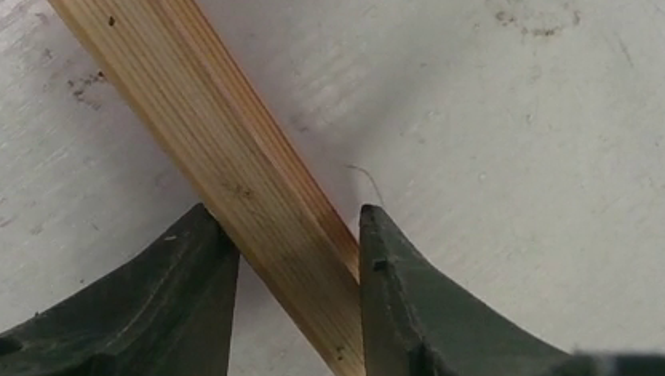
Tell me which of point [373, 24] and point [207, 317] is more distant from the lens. point [373, 24]
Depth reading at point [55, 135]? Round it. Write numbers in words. fourteen centimetres
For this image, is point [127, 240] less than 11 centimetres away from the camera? nope
